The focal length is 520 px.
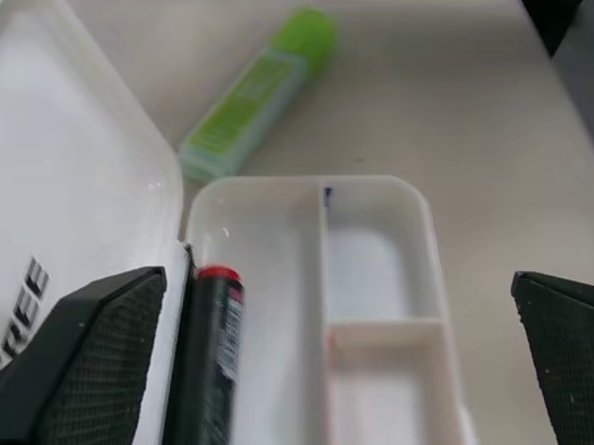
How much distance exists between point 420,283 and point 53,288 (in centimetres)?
11.8

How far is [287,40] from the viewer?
268 millimetres

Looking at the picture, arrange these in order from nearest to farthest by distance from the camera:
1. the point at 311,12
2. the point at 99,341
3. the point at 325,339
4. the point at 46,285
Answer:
the point at 99,341, the point at 46,285, the point at 325,339, the point at 311,12

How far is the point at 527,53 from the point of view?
268mm

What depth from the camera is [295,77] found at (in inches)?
9.97

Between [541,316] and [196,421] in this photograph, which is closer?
[541,316]

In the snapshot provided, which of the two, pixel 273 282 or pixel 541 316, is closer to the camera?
pixel 541 316

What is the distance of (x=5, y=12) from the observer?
0.129 metres

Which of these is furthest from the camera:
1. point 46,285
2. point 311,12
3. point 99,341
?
point 311,12

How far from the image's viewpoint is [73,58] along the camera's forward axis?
15.4 cm

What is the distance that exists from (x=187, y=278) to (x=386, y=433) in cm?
8.6

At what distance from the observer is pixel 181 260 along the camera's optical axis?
189 mm

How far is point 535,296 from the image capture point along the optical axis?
3.69 inches

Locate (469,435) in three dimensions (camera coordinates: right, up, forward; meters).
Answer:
(0.052, -0.064, 0.152)

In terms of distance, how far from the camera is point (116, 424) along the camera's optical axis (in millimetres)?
76

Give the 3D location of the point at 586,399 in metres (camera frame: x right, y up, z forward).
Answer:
(0.043, -0.026, 0.075)

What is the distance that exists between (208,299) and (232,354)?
0.064 feet

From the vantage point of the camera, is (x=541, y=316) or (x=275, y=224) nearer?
(x=541, y=316)

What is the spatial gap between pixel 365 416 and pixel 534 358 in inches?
3.12

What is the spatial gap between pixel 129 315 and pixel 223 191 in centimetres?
13.8

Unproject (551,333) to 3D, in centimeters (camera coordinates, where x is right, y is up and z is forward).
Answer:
(4.4, -1.9, 8.7)

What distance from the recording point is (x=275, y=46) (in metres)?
0.266
